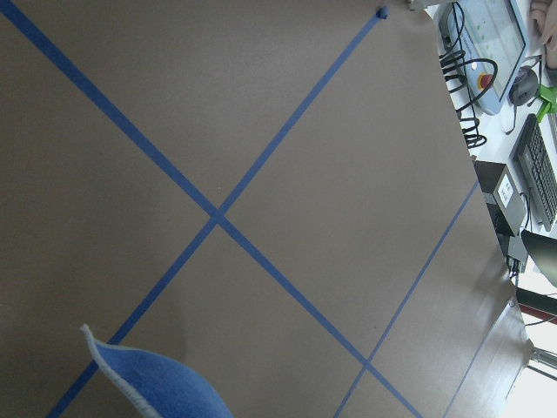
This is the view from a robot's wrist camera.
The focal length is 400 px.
Looking at the point at 200,71 and the point at 506,92, the camera sits closer to the point at 200,71.
The z-distance from the camera to the point at 493,144 is 99.8 cm.
In the depth comparison of the point at 222,17 and the point at 224,401, the closer one is the point at 222,17.
The camera sees the point at 512,135 at a depth of 105.9 cm.
